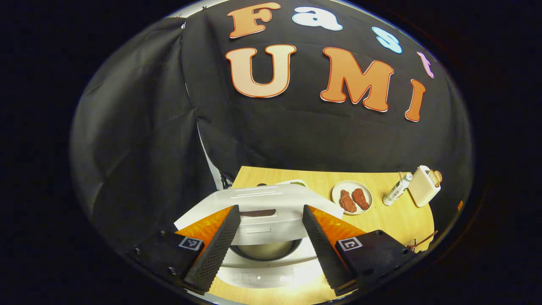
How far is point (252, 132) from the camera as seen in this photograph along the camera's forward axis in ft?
2.35

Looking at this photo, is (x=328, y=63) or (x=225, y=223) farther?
(x=328, y=63)

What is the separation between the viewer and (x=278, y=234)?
0.14 meters

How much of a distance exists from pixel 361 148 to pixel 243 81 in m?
0.72

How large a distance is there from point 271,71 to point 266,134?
359mm

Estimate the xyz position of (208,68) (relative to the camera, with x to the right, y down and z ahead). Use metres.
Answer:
(-0.327, -0.499, 0.513)

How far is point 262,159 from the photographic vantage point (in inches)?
32.87

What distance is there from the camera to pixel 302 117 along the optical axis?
59.8 centimetres

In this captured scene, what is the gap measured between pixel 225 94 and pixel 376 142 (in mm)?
862

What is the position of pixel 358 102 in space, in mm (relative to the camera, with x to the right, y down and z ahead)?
(391, -260, 481)

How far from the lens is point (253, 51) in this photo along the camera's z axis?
426mm

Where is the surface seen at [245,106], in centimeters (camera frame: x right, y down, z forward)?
(-13.0, -26.0, 62.5)

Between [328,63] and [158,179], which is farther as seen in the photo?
[158,179]

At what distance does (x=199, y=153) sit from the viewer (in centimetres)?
80.1

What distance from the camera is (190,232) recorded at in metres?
0.08

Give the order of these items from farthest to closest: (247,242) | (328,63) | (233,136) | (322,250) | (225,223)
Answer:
(233,136) → (328,63) → (247,242) → (225,223) → (322,250)

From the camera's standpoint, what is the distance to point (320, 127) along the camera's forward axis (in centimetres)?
60.6

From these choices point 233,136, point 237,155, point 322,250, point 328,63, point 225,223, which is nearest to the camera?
point 322,250

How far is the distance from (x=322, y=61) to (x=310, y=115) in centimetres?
29.5

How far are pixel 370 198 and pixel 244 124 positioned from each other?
0.75 metres

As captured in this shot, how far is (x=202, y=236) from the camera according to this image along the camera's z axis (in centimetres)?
7.9

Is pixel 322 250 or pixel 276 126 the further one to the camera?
pixel 276 126

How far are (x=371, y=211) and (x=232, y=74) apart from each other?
935 mm
